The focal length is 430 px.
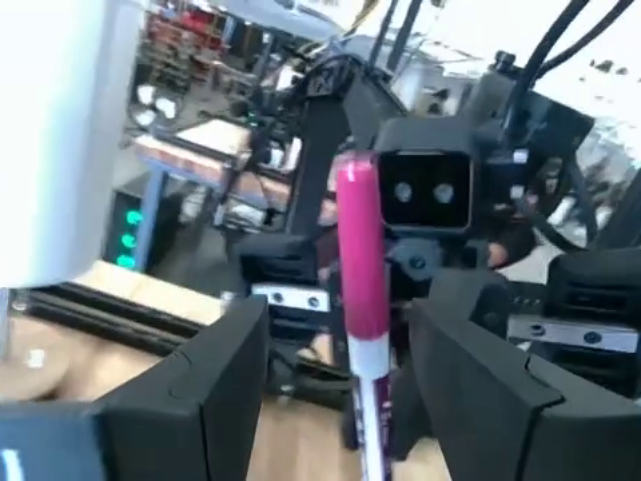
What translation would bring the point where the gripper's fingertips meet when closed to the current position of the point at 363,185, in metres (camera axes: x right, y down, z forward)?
(0.002, -0.032, -0.015)

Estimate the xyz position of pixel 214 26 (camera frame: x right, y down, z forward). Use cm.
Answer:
(-102.0, -205.5, 411.7)

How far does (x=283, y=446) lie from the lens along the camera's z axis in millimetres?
519

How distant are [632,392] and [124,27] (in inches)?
15.47

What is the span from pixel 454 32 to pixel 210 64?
7.446 ft

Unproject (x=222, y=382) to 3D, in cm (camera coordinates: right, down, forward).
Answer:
(-1.5, 2.1, 6.3)

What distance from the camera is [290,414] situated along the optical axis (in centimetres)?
57.0

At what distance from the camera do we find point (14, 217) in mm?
329

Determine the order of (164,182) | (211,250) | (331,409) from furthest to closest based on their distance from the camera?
(211,250) > (164,182) > (331,409)

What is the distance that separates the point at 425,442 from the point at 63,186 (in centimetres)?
55.8

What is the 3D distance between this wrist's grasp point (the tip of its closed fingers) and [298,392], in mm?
529

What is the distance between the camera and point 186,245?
2.204m

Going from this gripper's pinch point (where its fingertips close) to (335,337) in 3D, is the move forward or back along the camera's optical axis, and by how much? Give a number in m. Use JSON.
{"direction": "forward", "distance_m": 0.102}

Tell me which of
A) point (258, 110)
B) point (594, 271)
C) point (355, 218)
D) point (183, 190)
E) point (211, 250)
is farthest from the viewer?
point (211, 250)

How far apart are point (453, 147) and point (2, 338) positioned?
1.570 ft

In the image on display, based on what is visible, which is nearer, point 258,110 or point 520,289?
point 520,289

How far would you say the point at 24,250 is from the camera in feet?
1.127

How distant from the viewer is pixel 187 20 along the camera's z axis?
403.9cm

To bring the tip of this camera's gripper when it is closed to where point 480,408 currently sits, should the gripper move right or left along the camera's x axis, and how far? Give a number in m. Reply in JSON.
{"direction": "right", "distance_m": 0.020}

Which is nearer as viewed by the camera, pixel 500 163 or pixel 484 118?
pixel 500 163

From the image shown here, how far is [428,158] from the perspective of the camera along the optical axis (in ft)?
0.628

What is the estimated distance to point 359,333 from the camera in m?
0.114

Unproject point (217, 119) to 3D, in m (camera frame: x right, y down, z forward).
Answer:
(-0.528, -0.615, 2.190)

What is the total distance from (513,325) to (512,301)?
0.010 m

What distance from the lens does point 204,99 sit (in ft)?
13.075

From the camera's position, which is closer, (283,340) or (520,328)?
(520,328)

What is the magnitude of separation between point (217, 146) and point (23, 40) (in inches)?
59.41
